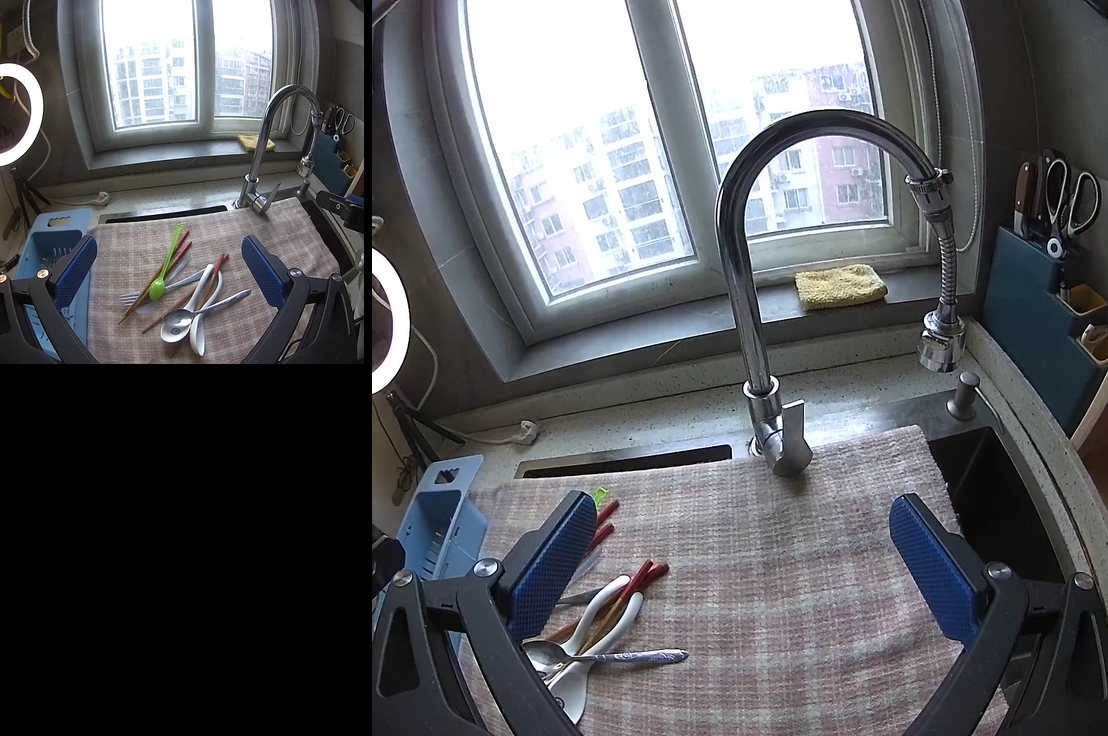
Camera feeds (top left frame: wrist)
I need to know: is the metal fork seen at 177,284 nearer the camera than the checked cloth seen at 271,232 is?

yes

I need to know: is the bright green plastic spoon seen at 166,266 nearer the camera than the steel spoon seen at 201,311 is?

no

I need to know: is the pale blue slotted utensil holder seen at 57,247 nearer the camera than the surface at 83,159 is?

yes

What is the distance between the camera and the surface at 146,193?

Its depth is about 51.6 cm.

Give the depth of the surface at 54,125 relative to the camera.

It's 35.6 cm away.

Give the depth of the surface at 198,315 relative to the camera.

I'd estimate 22.0 cm.

